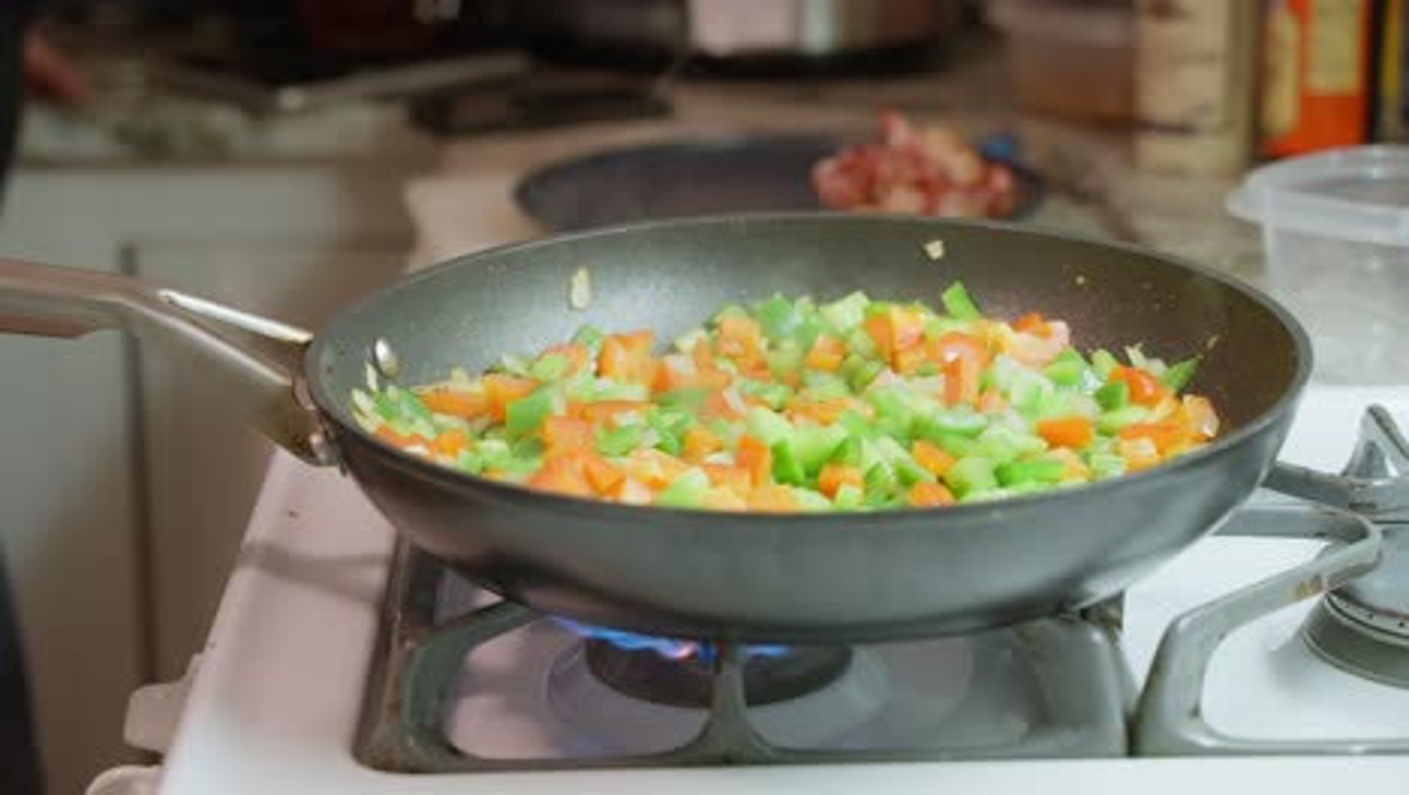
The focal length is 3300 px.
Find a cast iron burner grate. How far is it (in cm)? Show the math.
Location: (727, 694)
Edges: (371, 688), (1130, 700)
Size in the image = √((1130 − 371)² + (700 − 688)²) = 759 px
Actual size ≈ 21.9 cm
Distance from the camera = focal length × actual size ÷ size in the image = 3300 × 21.9 ÷ 759 = 95.2 cm
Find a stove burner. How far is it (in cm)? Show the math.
Location: (702, 673)
Edges: (588, 667), (844, 673)
Size in the image = √((844 − 588)² + (673 − 667)²) = 256 px
Actual size ≈ 7.5 cm
Distance from the camera = focal length × actual size ÷ size in the image = 3300 × 7.5 ÷ 256 = 96.7 cm
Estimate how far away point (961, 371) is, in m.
1.029
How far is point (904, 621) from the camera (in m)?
0.887
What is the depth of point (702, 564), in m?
0.870
